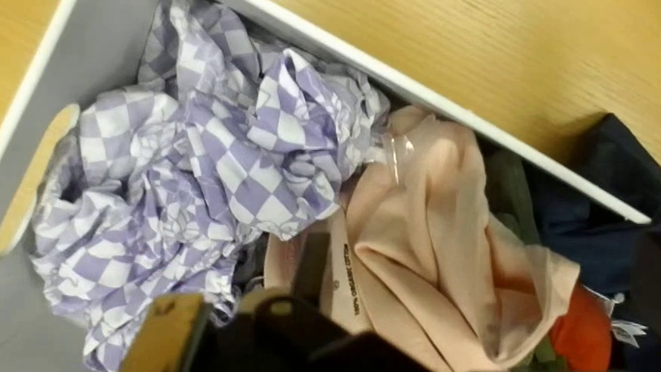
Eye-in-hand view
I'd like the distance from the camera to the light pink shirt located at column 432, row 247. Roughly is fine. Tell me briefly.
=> Close to 11in.
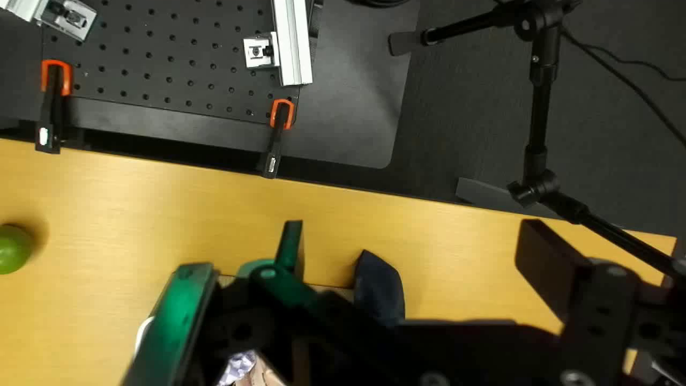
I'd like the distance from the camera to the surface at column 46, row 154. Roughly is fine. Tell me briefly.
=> Close to 22in.
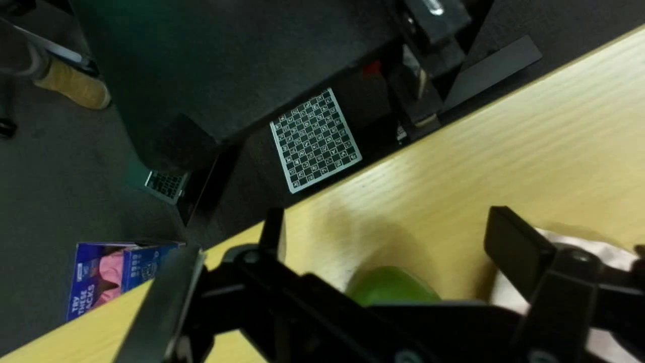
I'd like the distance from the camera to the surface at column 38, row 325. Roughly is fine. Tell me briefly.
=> Close to 47in.
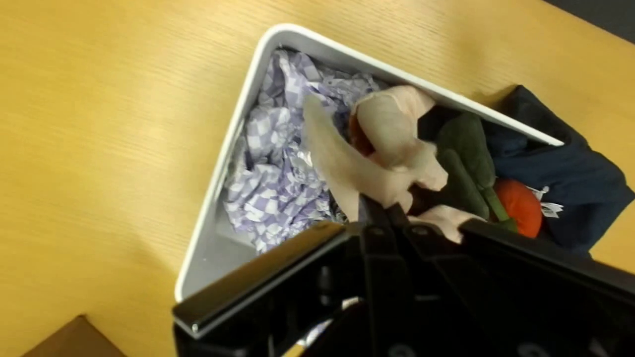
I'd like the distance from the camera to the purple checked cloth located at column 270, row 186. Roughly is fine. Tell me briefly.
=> Close to 15in.
